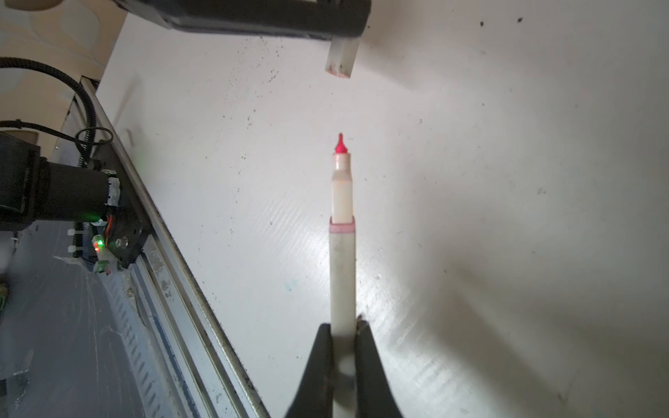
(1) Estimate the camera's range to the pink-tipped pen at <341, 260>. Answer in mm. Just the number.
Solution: 78
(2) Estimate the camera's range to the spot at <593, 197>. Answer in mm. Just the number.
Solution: 107
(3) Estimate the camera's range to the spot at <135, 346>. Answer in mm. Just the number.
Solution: 259
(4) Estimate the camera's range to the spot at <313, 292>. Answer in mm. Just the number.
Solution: 170
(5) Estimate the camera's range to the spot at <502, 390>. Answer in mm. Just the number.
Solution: 115
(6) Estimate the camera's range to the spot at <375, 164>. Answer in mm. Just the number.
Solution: 158
